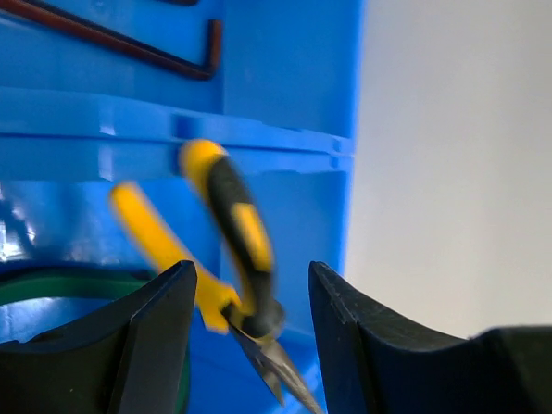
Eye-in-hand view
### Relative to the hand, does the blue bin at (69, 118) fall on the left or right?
left

